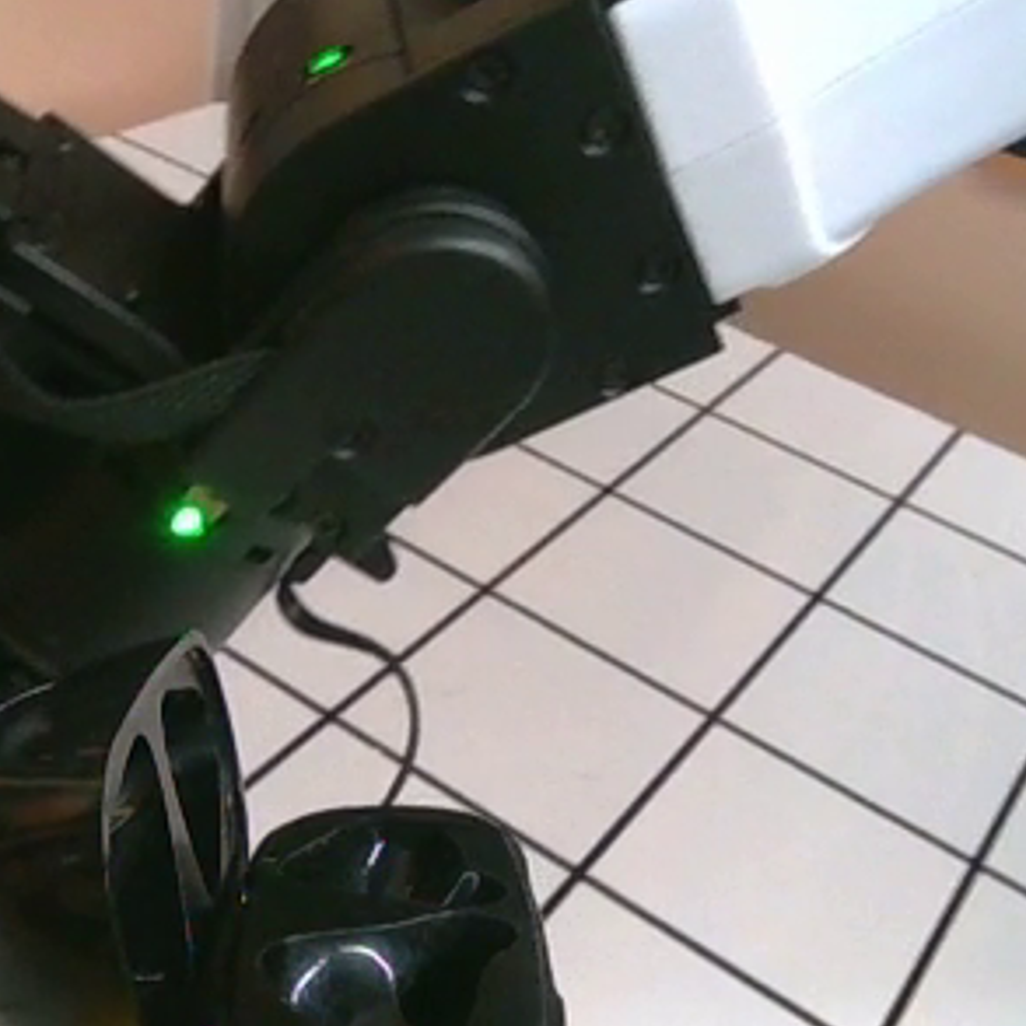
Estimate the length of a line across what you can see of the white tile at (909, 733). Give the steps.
Real size ~ 9.4 cm
Edges: (773, 661), (1008, 786)
Size in pixels = sqrt((1008 - 773)**2 + (786 - 661)**2) = 266 px
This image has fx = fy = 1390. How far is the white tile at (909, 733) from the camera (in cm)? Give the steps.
Distance from the camera = focal length * real size / size in pixels = 1390 * 9.4 / 266 = 49.1 cm
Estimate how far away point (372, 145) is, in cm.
18.0
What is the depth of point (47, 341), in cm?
21.1
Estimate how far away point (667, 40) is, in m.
0.174
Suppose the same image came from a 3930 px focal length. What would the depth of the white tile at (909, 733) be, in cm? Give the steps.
Distance from the camera = focal length * real size / size in pixels = 3930 * 9.4 / 266 = 138.9 cm
